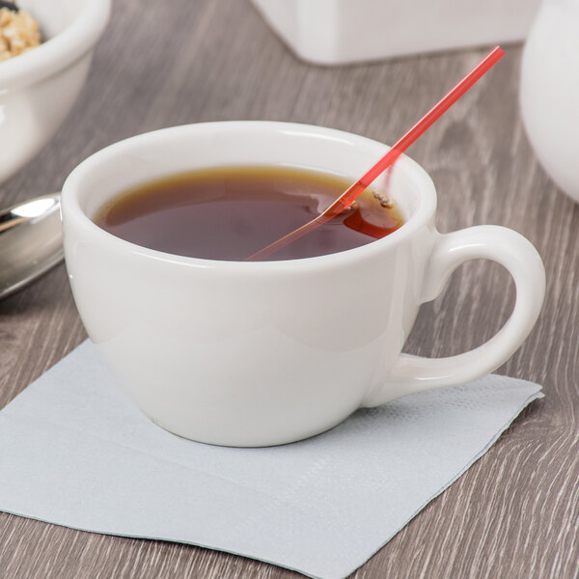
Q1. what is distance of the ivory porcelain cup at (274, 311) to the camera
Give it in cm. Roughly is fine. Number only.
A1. 32

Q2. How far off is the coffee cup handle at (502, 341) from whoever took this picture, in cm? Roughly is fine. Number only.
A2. 35

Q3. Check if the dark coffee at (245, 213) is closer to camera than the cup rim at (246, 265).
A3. No.

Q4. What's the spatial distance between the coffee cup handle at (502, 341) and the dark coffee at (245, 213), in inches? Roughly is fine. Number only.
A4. 3

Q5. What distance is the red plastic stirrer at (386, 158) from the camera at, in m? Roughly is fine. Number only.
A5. 0.36

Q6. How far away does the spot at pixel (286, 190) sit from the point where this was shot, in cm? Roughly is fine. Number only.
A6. 38

